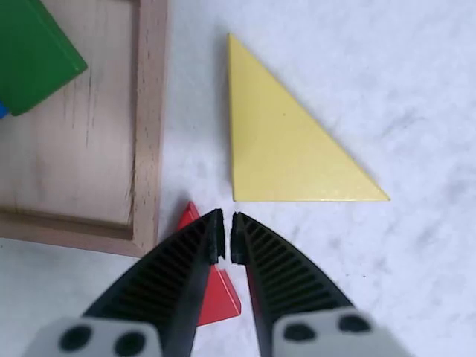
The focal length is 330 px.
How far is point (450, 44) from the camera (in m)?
0.132
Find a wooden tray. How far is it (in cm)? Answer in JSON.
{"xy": [79, 158], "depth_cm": 15.1}
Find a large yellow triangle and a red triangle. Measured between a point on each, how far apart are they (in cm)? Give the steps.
Large yellow triangle: at (285, 160), depth ≈ 14.1 cm
Red triangle: at (222, 304), depth ≈ 17.4 cm
Offset across the image ≈ 7.8 cm
Depth offset = 17.4 − 14.1 = 3.3 cm
Total distance = √(offset across the image² + depth offset²) = √(7.8² + 3.3²) = 8.5 cm
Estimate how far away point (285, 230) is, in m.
0.165
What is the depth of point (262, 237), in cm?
11.3
